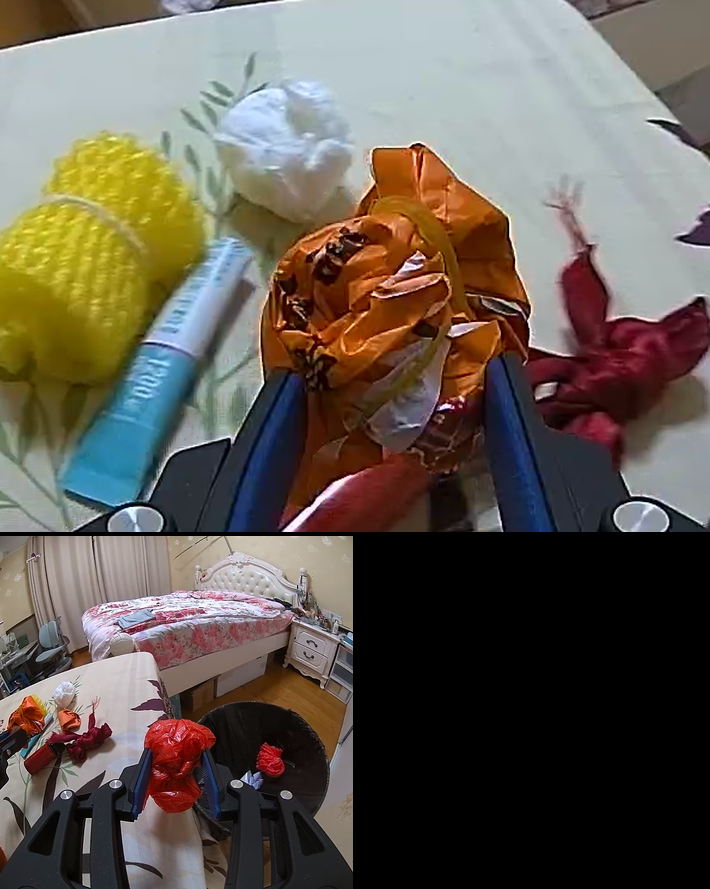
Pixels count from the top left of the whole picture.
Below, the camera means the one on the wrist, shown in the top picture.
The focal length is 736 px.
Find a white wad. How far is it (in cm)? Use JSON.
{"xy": [289, 149], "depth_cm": 23.7}
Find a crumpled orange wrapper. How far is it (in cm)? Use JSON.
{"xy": [388, 306], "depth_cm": 11.7}
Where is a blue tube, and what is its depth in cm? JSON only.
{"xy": [166, 373], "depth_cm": 19.5}
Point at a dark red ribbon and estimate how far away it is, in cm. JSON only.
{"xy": [621, 359], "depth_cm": 18.9}
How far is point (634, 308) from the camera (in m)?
0.23
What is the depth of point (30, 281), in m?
0.18
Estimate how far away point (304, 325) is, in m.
0.12
